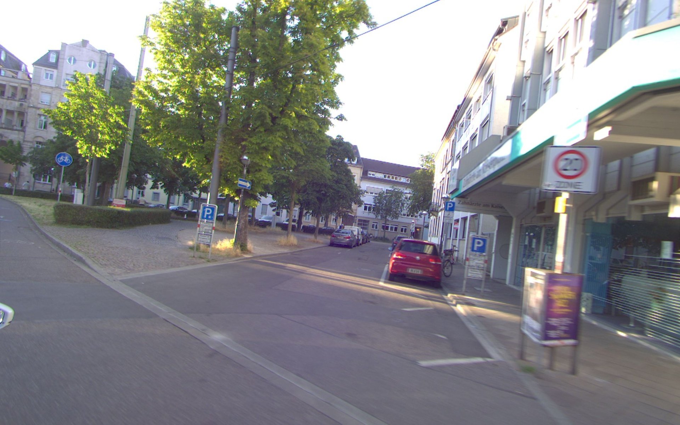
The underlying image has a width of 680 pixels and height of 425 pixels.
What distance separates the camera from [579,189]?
453 centimetres

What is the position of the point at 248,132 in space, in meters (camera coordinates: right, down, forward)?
(-3.48, -3.21, 13.06)

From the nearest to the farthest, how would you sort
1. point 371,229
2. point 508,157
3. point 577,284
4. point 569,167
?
point 569,167 < point 508,157 < point 577,284 < point 371,229

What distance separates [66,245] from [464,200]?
47.1ft

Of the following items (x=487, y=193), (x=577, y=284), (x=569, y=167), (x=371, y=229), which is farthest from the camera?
(x=371, y=229)

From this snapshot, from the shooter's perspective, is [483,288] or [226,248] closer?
[483,288]

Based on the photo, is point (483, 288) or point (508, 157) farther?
point (483, 288)

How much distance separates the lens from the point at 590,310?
29.3ft

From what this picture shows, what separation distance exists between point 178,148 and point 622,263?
1763cm

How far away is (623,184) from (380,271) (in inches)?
343

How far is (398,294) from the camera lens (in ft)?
30.8

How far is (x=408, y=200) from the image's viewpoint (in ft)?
206

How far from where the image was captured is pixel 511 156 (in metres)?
8.05

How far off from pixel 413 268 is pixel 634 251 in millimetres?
9106

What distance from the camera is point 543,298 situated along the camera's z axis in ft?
14.2

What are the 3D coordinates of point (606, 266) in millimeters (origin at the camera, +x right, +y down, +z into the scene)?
(6862, 1108, 9066)

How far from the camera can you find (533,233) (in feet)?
45.4

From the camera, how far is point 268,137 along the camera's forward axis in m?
12.8

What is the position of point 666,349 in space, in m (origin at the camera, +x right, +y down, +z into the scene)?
(5.57, 2.10, 5.99)

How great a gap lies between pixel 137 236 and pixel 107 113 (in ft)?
21.9

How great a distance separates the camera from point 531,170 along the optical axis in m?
9.52

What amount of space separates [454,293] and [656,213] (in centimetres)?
502

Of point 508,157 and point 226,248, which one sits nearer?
point 508,157
